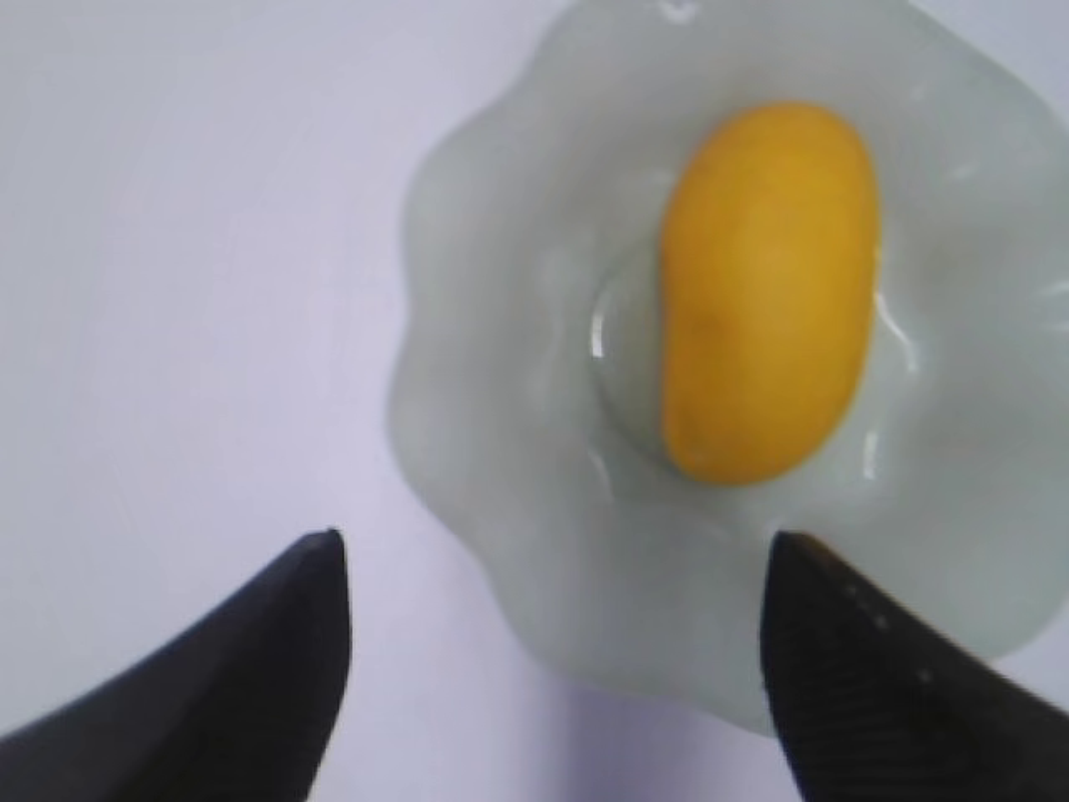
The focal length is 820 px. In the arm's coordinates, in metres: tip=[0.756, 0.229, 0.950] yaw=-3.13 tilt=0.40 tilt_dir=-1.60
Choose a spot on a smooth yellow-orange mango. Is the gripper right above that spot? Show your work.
Smooth yellow-orange mango: at (770, 233)
Spot straight below the gripper: (535, 492)
Gap right in the image ≈ 0.066 m
Gap up in the image ≈ 0.079 m
Image right, in the arm's axes = (cos(yaw), sin(yaw)) = (cos(-3.13), sin(-3.13)) = (-1.000, -0.012)
Image up, in the arm's axes = (-sin(yaw), cos(yaw)) = (0.012, -1.000)
Move = gap right × image right + gap up × image up = 0.066 × (-1.000, -0.012) + 0.079 × (0.012, -1.000) = (-0.065, -0.080) m
Goal = tip + move = (0.756, 0.229) + (-0.065, -0.080) = (0.691, 0.149) m
Distance to move = √((-0.065)² + (-0.080)²) = 0.103 m
Lined up (within 0.02 m)? 0.103 ≥ 0.02, so no
